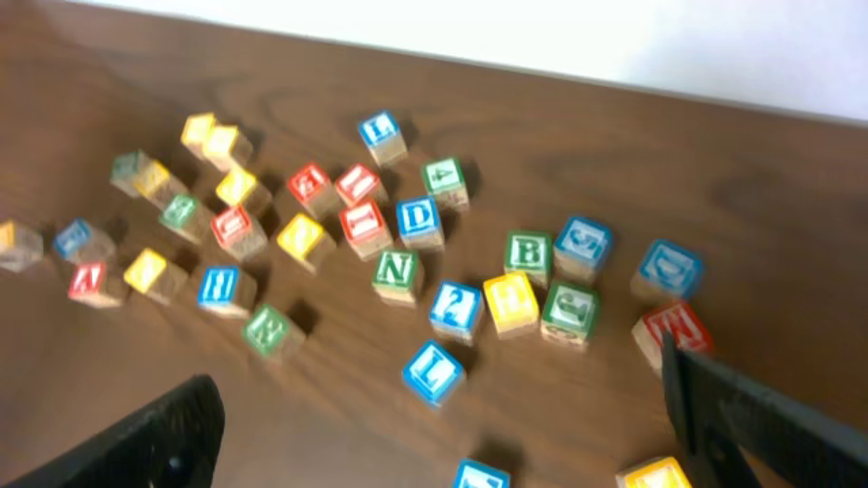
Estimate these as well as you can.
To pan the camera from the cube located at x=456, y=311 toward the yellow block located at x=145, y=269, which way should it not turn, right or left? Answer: Right.
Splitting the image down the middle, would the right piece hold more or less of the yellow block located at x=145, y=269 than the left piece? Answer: Less.
